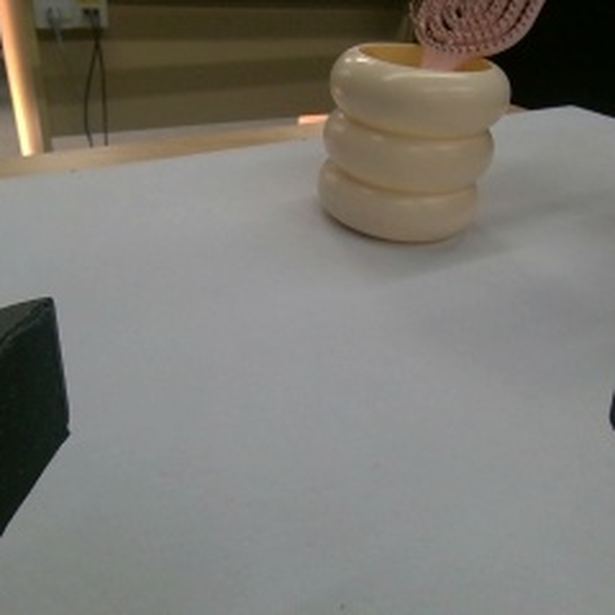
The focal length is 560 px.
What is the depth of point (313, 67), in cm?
167.1
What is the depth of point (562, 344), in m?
0.27
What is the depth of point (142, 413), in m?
0.21
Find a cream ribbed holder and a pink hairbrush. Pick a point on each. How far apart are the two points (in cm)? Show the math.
Cream ribbed holder: pixel (408, 142), depth ≈ 30.4 cm
Pink hairbrush: pixel (465, 29), depth ≈ 31.4 cm
Difference in the image plane ≈ 7.6 cm
Depth difference = 31.4 - 30.4 = 1.0 cm
Total distance = √(difference in the image plane² + depth difference²) = √(7.6² + 1.0²) = 7.7 cm
